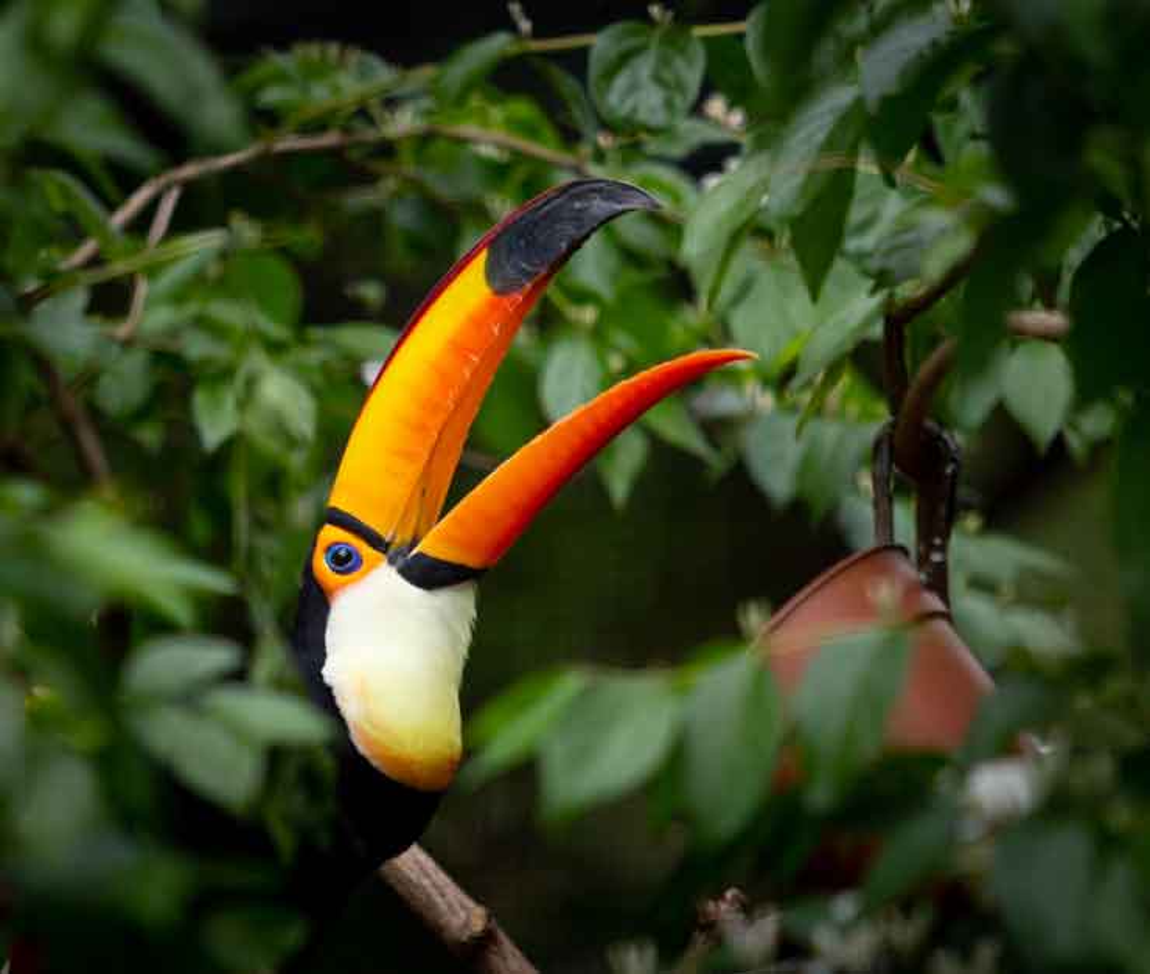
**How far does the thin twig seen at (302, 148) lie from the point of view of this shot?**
1.48 m

